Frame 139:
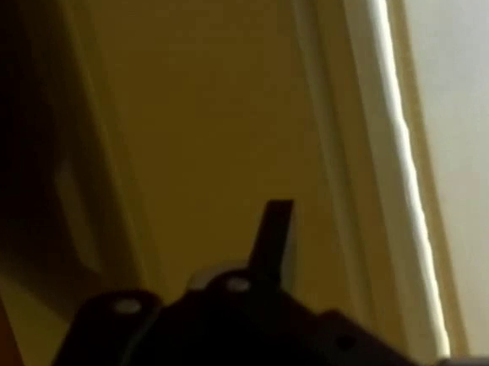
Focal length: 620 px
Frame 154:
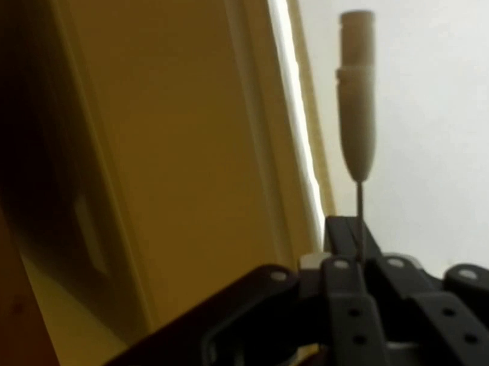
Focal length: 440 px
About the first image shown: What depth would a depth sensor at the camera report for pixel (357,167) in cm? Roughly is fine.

Approximately 20 cm.

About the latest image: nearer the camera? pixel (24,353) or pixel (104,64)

Pixel (104,64).

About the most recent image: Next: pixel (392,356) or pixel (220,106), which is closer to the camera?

Pixel (392,356).

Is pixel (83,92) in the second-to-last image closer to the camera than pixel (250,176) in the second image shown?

No.

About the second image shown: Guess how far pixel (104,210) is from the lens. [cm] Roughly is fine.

Approximately 42 cm.

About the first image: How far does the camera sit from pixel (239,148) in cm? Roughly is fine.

Approximately 25 cm.

